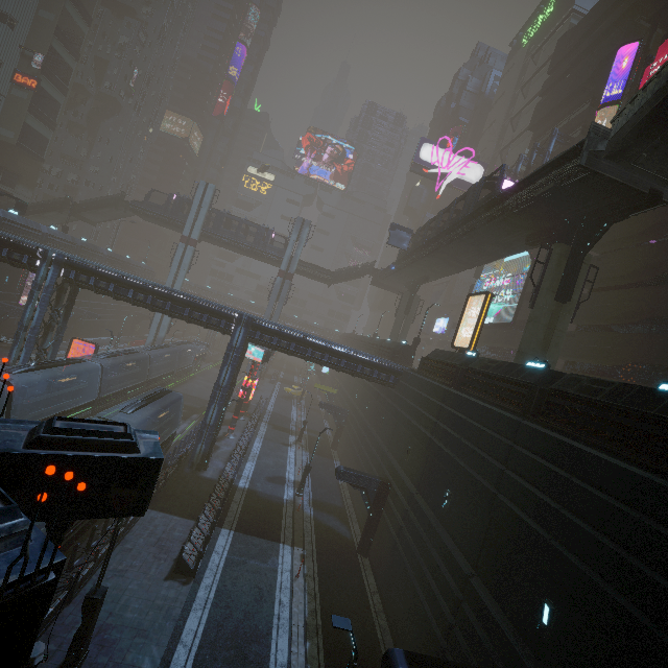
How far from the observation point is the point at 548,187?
16969mm

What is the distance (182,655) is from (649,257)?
31.6 m

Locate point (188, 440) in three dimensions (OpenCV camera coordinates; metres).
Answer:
(-12.28, 9.02, 28.17)

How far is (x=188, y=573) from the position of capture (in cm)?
1539

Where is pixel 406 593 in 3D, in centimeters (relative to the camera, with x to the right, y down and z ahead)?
(349, 1247, 1606)

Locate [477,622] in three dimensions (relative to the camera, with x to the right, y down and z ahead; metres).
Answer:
(4.86, 9.78, 11.32)

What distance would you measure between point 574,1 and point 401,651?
80616 millimetres

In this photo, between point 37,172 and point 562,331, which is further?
point 37,172

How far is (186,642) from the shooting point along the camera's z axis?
41.1ft

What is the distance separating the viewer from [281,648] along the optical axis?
13.5 metres

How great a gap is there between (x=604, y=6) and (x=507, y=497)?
2006 inches

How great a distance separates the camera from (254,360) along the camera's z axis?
32375 millimetres

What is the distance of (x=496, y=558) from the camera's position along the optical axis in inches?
453

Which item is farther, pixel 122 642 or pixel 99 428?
pixel 122 642

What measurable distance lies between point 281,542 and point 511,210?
24157mm

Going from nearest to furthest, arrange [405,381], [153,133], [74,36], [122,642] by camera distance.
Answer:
[122,642], [405,381], [74,36], [153,133]

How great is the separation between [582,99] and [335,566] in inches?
1909

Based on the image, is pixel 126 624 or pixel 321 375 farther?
pixel 321 375

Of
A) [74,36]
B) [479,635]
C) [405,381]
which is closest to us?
[479,635]

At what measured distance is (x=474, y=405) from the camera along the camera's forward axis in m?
15.3

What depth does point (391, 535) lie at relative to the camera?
18.9 m

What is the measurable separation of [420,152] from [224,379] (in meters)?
56.1

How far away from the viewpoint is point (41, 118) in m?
51.2
